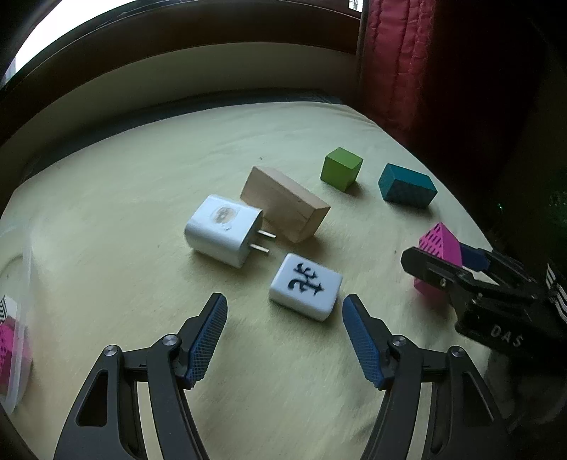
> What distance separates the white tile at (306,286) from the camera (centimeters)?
about 12.6 centimetres
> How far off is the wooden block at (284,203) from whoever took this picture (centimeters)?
about 15.1 centimetres
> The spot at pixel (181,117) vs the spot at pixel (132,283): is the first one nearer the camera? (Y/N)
N
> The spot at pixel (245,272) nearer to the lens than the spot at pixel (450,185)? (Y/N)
Y
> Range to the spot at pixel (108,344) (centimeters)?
about 9.9 centimetres
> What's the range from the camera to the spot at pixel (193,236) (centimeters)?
about 13.6 centimetres
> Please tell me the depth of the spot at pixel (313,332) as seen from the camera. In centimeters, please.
about 12.7 centimetres
